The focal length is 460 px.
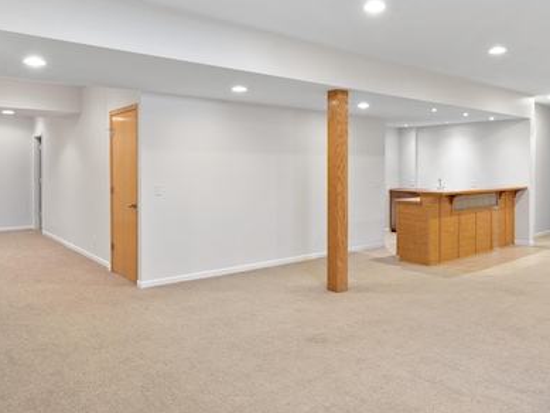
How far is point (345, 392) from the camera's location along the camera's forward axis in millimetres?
2967

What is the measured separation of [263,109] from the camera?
6401 mm

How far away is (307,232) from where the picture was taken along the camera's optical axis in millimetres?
7032

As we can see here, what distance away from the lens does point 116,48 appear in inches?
132

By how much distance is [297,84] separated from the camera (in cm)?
468

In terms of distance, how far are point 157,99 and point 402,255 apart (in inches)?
162

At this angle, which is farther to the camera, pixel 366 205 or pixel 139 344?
pixel 366 205

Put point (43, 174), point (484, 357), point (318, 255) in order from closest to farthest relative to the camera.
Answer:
point (484, 357)
point (318, 255)
point (43, 174)

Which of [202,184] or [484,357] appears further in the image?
[202,184]

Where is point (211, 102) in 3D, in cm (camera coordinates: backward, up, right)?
(-588, 135, -81)

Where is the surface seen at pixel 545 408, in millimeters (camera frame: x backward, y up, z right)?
(-2757, -1185, 1600)

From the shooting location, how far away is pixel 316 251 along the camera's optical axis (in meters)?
7.17

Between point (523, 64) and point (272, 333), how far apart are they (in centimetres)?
440

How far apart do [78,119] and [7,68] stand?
3.85 metres

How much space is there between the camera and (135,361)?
3.49m

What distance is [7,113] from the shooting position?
884cm

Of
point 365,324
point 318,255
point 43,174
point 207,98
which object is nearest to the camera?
point 365,324

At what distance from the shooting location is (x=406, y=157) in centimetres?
1091

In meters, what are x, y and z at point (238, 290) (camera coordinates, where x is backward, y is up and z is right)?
(-5.34, -0.95, -0.41)

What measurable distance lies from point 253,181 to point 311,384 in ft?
12.0

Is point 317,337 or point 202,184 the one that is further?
point 202,184

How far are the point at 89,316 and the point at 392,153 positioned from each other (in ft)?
27.3

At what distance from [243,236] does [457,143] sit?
18.7ft
